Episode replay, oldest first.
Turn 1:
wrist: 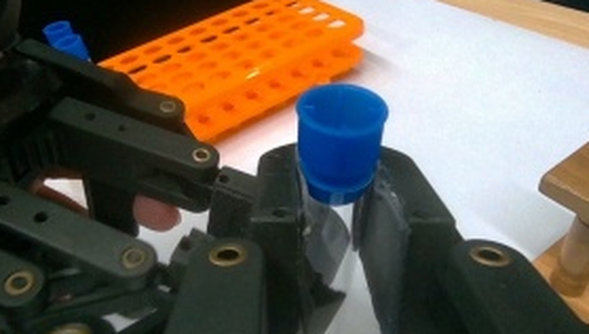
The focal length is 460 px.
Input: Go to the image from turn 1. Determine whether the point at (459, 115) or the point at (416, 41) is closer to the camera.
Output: The point at (459, 115), it seems.
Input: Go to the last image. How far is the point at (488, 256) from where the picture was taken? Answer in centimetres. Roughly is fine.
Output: Close to 7 centimeters.
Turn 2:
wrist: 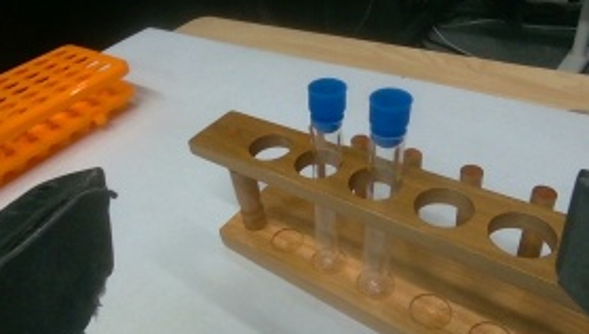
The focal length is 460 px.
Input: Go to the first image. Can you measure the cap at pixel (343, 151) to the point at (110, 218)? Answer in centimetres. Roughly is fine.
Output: It's about 12 centimeters.
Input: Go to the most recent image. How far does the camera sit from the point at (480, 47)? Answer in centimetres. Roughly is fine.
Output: 179 centimeters or so.
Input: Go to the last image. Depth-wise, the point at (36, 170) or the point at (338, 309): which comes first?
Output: That would be the point at (338, 309).
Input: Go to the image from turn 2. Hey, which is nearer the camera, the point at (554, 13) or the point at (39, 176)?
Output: The point at (39, 176), I think.
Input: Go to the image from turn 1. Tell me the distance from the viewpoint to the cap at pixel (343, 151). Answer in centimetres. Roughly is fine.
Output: I'd estimate 7 centimeters.
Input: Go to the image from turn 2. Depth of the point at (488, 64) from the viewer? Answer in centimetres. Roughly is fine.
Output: Its depth is about 47 centimeters.
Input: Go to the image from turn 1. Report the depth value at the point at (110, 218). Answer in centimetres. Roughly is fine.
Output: Depth: 16 centimeters.
